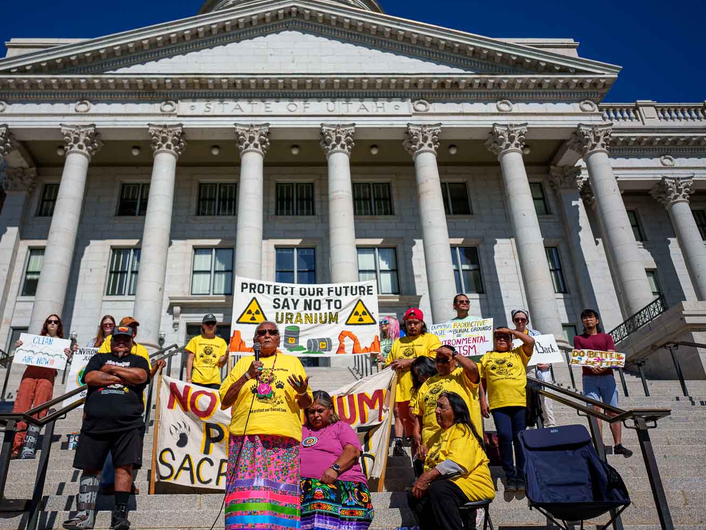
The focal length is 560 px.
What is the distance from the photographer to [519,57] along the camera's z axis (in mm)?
24086

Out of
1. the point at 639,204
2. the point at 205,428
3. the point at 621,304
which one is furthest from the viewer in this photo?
the point at 639,204

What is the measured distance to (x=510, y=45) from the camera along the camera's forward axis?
24.0 meters

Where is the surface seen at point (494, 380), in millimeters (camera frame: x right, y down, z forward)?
(1822, 1487, 7487)

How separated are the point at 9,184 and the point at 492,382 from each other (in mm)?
24524

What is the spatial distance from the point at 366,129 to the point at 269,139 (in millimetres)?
4038

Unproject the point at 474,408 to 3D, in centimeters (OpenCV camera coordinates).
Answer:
(134, 159, 640)

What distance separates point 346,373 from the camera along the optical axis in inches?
661

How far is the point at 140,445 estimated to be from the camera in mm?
6136

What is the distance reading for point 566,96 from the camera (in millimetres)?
24200

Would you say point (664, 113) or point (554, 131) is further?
point (664, 113)

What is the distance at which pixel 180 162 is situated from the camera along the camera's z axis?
26.0 m

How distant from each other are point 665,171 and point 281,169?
60.1ft

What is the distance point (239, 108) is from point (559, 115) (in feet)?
43.8

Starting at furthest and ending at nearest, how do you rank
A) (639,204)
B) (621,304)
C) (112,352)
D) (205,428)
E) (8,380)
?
(639,204) > (621,304) > (8,380) > (205,428) > (112,352)

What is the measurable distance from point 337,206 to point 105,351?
48.4 feet

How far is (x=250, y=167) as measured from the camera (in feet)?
71.9

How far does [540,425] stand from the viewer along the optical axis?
33.7ft

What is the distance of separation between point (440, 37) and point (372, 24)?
3.00 m

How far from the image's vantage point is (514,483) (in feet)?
21.8

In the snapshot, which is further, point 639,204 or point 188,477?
point 639,204

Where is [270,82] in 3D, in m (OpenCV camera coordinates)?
(-3.45, -7.59, 22.96)
